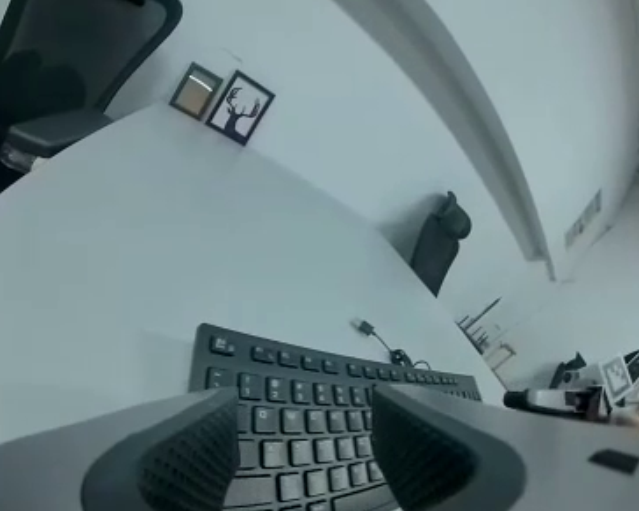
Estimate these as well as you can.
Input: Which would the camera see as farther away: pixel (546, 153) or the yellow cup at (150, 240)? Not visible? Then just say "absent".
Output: absent
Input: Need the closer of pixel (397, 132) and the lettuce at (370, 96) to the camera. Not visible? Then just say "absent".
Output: absent
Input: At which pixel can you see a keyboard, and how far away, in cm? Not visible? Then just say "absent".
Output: (297, 369), 14.7 centimeters
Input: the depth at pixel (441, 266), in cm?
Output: Its depth is about 134.5 centimeters.
